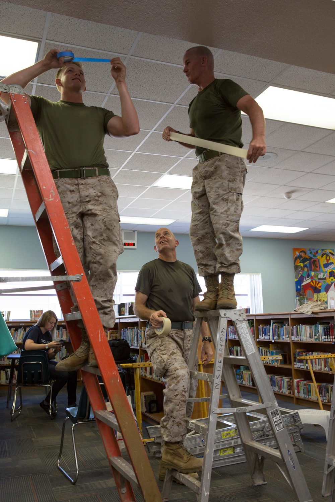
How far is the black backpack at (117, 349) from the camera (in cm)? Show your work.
Edge pixels: (117, 338), (117, 362)
Actual span ≈ 25.4 cm
Span in the image = 362 - 338 = 24 px
Focal length ≈ 400 px
Depth = focal length * actual span / span in the image = 400 * 25.4 / 24 = 423.3 cm
